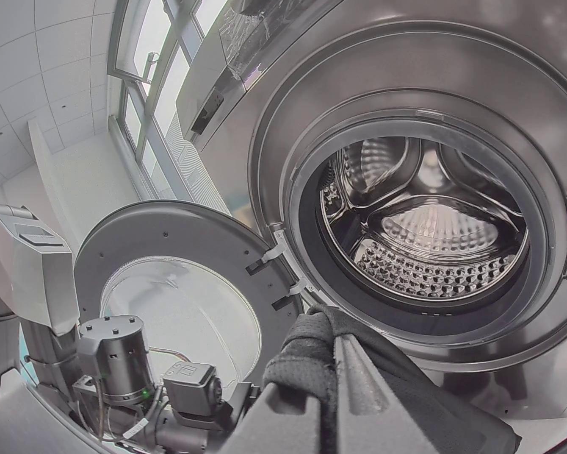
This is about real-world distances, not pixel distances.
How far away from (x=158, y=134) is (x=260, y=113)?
2.737 metres

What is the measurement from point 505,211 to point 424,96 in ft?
1.307

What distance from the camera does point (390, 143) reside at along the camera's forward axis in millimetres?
421

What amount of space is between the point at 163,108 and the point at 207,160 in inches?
88.83

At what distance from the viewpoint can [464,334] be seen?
0.208 m

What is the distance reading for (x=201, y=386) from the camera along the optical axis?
127 mm

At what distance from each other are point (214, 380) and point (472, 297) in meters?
0.337

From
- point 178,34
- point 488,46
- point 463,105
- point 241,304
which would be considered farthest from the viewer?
point 178,34

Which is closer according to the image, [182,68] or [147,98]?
[182,68]

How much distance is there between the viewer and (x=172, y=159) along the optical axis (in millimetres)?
2389

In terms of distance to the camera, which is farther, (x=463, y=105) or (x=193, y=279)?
(x=193, y=279)

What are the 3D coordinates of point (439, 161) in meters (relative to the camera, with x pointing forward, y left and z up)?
(0.355, -0.307, 0.130)

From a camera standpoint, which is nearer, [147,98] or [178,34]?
[178,34]

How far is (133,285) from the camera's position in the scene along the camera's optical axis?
33.1cm

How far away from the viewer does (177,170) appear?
2413 mm

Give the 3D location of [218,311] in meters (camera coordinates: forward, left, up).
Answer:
(0.351, 0.109, -0.138)

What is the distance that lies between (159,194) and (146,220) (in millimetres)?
3300

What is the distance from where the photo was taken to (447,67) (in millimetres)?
104

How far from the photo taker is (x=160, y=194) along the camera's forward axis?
305.2 cm

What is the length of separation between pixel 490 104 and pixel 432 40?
0.062 metres

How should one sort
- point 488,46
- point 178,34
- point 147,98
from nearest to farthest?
point 488,46, point 178,34, point 147,98

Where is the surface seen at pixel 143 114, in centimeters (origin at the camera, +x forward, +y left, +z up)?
(229.3, 173.9, 130.7)

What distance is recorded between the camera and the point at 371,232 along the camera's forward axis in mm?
574
